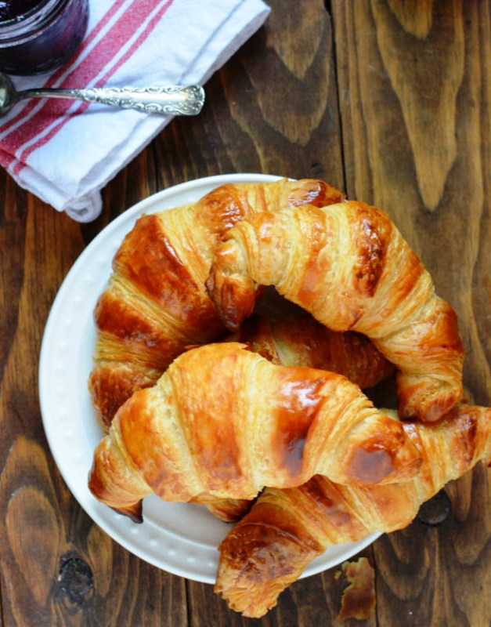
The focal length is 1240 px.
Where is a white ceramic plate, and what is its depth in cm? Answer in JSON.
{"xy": [83, 431], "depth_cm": 66.4}
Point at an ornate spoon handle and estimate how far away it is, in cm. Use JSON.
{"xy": [133, 97], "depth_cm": 66.6}
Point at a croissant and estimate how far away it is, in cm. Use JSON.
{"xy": [243, 432], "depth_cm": 57.3}
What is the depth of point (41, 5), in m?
0.621
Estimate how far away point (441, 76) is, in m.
0.698
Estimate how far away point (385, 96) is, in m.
0.697
